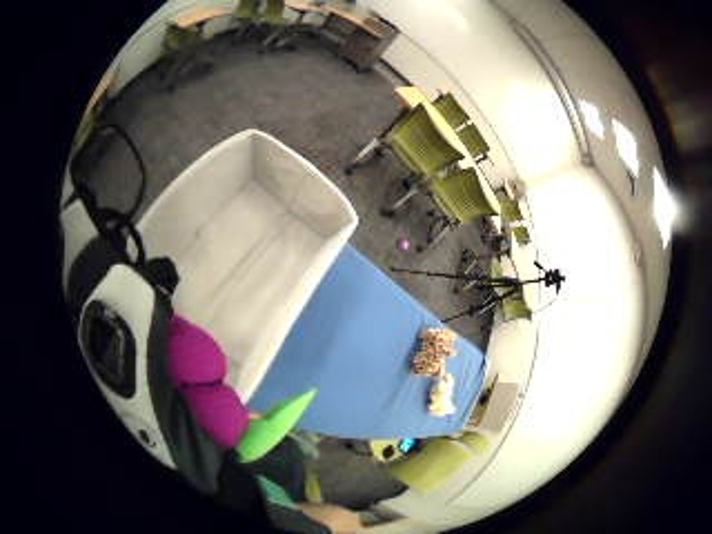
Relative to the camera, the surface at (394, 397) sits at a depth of 36cm.
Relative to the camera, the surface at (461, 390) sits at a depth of 46cm.
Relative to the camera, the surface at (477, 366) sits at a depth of 51cm.
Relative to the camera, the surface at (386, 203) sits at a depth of 141cm.
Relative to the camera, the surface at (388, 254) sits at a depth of 129cm.
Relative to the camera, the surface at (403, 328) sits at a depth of 42cm.
